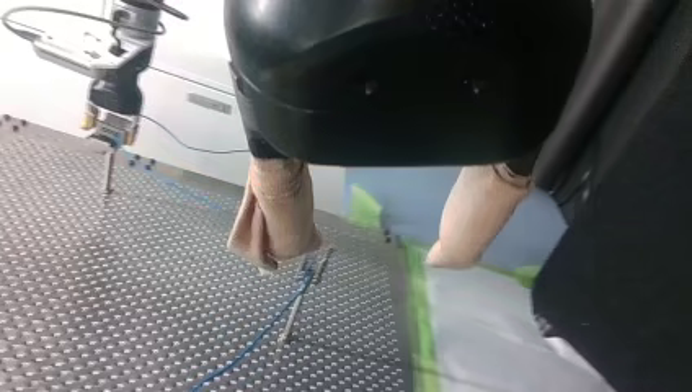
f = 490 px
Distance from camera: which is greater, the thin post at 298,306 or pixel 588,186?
pixel 588,186

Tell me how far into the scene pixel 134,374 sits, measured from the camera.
22.7 in

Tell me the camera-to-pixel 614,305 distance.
35.6 in

